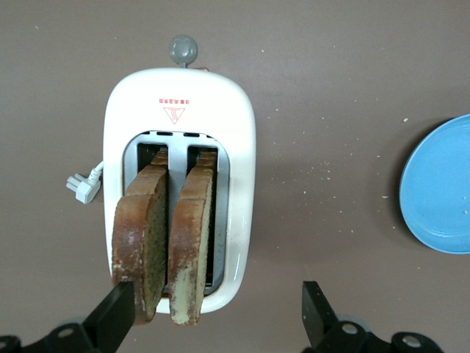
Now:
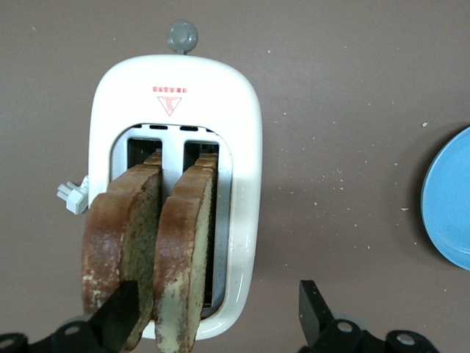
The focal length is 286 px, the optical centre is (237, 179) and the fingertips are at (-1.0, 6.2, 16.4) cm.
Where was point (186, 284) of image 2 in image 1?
[194, 270]
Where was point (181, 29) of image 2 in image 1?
[182, 44]
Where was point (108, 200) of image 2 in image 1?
[130, 203]
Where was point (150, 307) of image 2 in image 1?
[161, 287]
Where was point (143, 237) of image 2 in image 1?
[156, 230]
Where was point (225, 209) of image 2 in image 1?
[223, 203]
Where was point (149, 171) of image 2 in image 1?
[158, 173]
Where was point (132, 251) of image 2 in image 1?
[149, 243]
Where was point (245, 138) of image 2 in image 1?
[241, 143]
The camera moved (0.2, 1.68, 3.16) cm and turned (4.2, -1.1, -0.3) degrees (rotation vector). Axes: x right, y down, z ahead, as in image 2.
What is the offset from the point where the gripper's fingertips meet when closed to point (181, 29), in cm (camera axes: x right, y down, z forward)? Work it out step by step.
Match in image 1: (182, 44)
Lens distortion: small
With the camera's turn undone = (182, 44) rotated by (-4.2, 1.1, 0.3) degrees = (190, 69)
Disparity in y = 69 - 29 = 40 px
Pixels from centre = 69 - 179 = -110 px
Depth = (focal length * move down - pixels from centre * move ahead) / disparity = (286 * 1.68 - (-110) * 3.16) / 40 = (480.48 - (-347.6)) / 40 = 828.08 / 40 = 20.7 cm
Right of the camera ≈ -4.1 cm
Down from the camera ≈ -11.0 cm
Offset = (right, down, depth) - fingertips = (-4.1, -11.0, 20.7) - (-1.0, 6.2, 16.4) = (-3.1, -17.2, 4.3) cm
Between the fingers? no
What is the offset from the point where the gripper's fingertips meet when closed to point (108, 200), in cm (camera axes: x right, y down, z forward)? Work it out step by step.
Match in image 1: (130, 203)
Lens distortion: small
With the camera's turn undone = (130, 203) rotated by (-4.2, 1.1, 0.3) degrees = (135, 223)
Disparity in x = 135 - 108 = 27 px
Pixels from centre = 135 - 237 = -102 px
Depth = (focal length * move right - pixels from centre * move ahead) / disparity = (286 * 0.2 - (-102) * 3.16) / 27 = (57.2 - (-322.32)) / 27 = 379.52 / 27 = 14.1 cm
Right of the camera = (x - centre x) * depth / focal length = (108 - 237) * 14.1 / 286 = -6.4 cm
Down from the camera = (y - centre y) * depth / focal length = (200 - 179) * 14.1 / 286 = 1.0 cm
Offset = (right, down, depth) - fingertips = (-6.4, 1.0, 14.1) - (-1.0, 6.2, 16.4) = (-5.4, -5.2, -2.3) cm
Between the fingers? no
